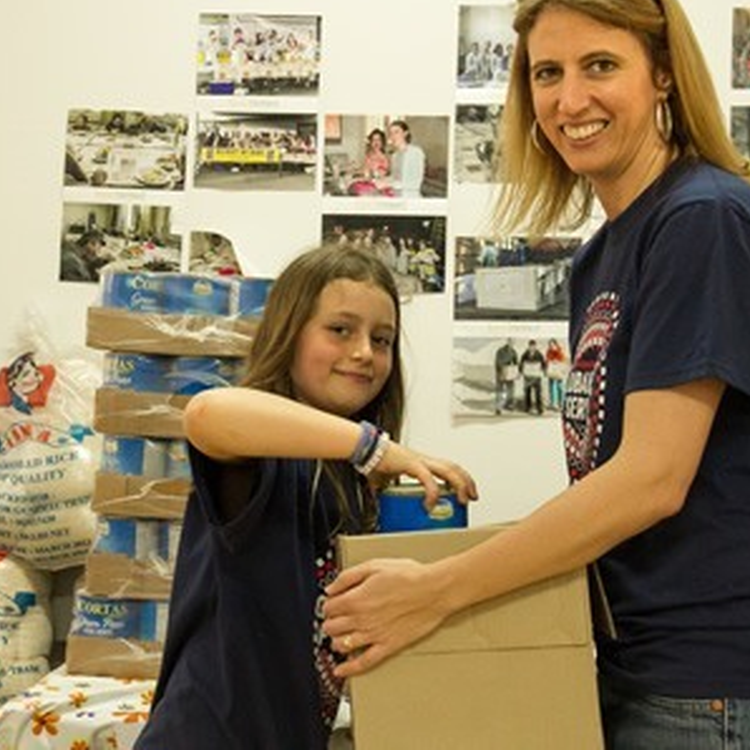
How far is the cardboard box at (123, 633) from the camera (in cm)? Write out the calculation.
Edges: (68, 631), (164, 644)
Actual span ~ 17.0 cm
Span in the image = sqrt((164 - 68)**2 + (644 - 631)**2) = 97 px
Focal length ~ 1170 px
Depth = focal length * actual span / span in the image = 1170 * 17.0 / 97 = 205.1 cm
